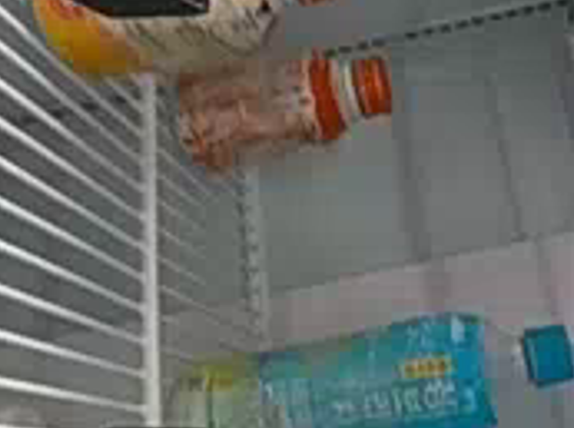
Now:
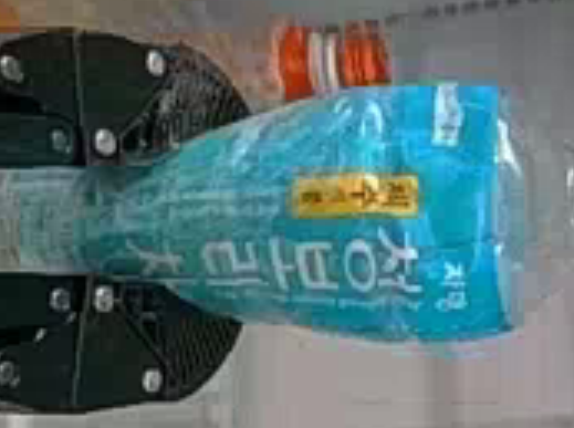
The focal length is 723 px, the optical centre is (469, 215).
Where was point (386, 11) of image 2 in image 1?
[376, 36]
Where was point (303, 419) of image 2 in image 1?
hidden
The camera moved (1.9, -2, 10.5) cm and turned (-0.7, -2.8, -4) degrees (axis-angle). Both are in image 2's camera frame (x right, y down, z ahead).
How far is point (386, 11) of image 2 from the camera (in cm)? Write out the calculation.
Match in image 1: (376, 36)
Lens distortion: small
With the camera's turn undone = (376, 36) rotated by (0.7, 2.8, 4) degrees = (424, 23)
Parallax in x = 424 − 386 = 38 px
Pixels from centre = 424 − 469 = -45 px
Depth = (focal length × move right − pixels from centre × move ahead) ÷ parallax = (723 × 1.9 − (-45) × 10.5) ÷ 38 = (1373.7 − (-472.5)) ÷ 38 = 1846.2 ÷ 38 = 48.6 cm
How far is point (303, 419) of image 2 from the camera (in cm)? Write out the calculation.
Match in image 1: hidden, so can't triangulate
Depth ≈ 43.3 cm
